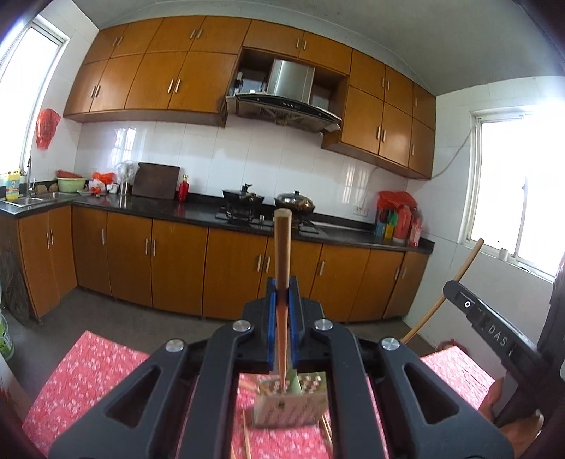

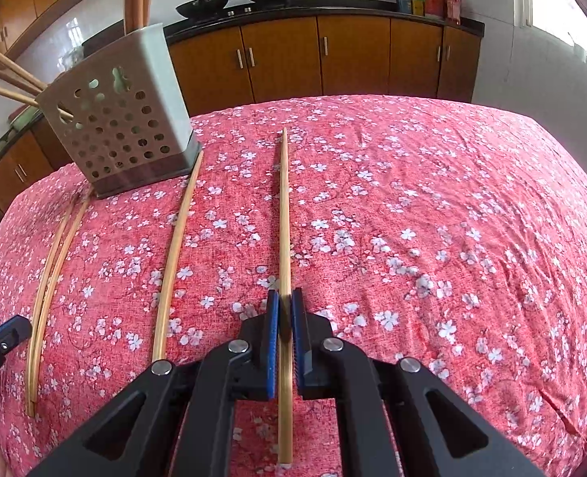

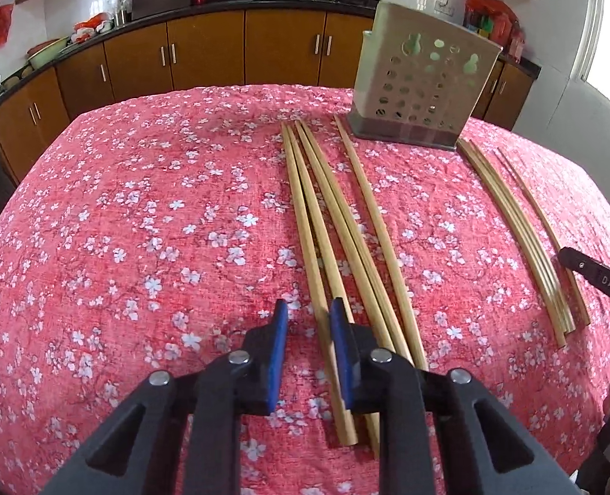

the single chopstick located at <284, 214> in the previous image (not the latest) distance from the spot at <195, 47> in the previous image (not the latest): 126 cm
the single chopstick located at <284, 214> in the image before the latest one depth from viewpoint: 17 cm
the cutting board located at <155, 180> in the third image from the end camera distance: 162 cm
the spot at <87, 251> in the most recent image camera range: 14 cm
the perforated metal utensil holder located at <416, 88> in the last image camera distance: 20 cm
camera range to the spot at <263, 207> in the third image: 18 cm
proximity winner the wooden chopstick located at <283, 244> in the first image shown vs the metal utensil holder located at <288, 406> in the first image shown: the wooden chopstick
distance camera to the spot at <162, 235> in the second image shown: 17 cm
